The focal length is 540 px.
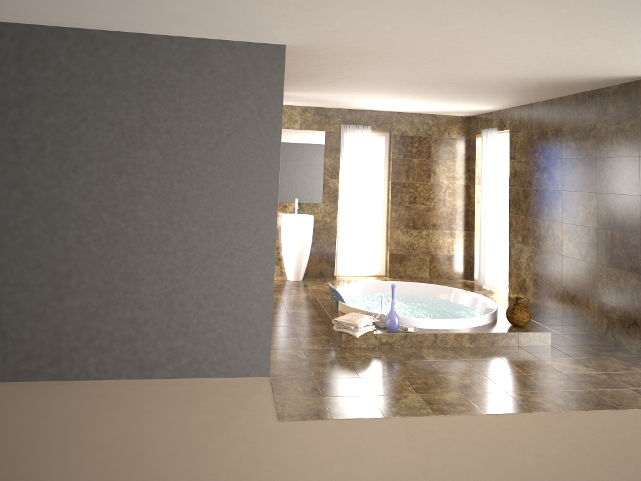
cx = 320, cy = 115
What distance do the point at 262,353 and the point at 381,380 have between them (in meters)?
0.90

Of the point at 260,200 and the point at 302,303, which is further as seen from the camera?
the point at 302,303

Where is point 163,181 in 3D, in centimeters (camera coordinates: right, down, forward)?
(-116, 48, 400)

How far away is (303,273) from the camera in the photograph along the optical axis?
7574 millimetres

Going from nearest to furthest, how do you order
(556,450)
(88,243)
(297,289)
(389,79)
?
1. (556,450)
2. (88,243)
3. (389,79)
4. (297,289)

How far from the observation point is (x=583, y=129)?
19.1 ft

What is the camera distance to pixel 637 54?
13.4ft

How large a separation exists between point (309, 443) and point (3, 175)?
2.72 metres

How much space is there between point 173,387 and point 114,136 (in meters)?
1.80

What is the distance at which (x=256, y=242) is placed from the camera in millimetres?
4069

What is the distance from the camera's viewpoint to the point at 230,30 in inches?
153

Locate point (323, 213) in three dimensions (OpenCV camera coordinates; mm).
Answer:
(51, 1449, 8011)

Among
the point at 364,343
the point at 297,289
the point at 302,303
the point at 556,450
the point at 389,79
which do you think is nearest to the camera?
the point at 556,450

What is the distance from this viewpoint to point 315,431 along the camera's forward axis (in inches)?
125

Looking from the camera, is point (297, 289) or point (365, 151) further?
point (365, 151)

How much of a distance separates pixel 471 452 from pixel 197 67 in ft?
10.1

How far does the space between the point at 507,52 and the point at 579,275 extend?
9.66 ft

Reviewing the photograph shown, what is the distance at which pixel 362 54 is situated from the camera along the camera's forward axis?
14.7 feet

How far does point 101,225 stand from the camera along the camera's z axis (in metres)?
3.90

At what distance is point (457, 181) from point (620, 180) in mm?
3306

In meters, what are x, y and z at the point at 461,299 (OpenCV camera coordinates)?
(1.63, 2.12, 6.26)

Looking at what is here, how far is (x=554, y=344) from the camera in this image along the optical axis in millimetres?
5100

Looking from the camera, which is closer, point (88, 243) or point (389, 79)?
point (88, 243)
